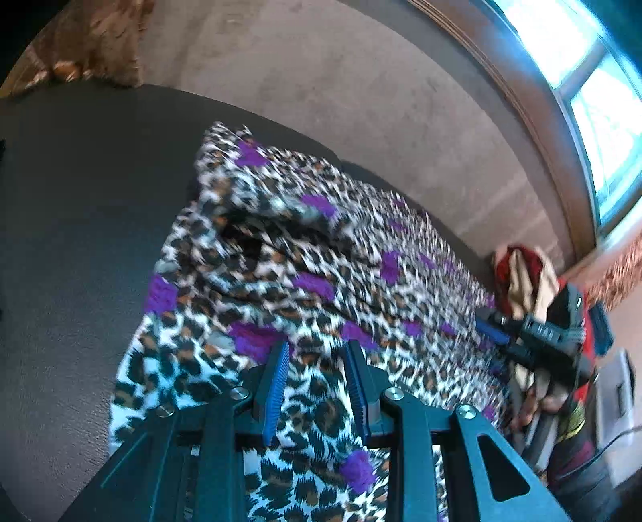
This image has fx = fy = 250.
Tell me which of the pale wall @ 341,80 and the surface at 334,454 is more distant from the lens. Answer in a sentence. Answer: Measured from the camera, the farther of the pale wall @ 341,80 and the surface at 334,454 is the pale wall @ 341,80.
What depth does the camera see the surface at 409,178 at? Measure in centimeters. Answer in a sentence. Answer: The distance from the camera to the surface at 409,178 is 45 centimeters.
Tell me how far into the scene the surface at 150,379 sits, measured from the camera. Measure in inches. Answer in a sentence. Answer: In camera coordinates, the surface at 150,379 has a depth of 3 inches.
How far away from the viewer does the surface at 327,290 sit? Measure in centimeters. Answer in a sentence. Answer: From the viewpoint of this photo, the surface at 327,290 is 16 centimeters away.
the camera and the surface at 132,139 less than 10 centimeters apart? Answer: No
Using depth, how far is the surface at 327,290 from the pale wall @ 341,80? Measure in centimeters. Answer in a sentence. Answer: As the crow flies, the surface at 327,290 to the pale wall @ 341,80 is 36 centimeters.
